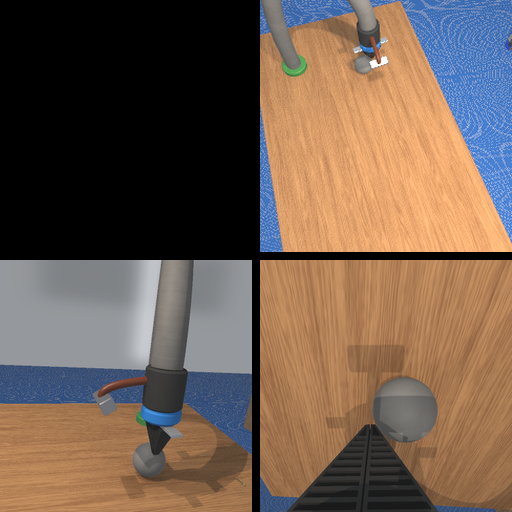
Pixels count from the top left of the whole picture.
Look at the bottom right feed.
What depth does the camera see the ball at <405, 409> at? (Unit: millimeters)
The depth is 125 millimeters.
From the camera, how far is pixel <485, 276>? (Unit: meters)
It's roughly 0.130 meters from the lens.
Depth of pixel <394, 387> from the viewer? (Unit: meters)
Close to 0.136 meters.
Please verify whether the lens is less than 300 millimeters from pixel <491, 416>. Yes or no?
yes
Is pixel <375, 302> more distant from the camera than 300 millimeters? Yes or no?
no
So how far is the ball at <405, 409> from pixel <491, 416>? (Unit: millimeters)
Approximately 155 millimeters.
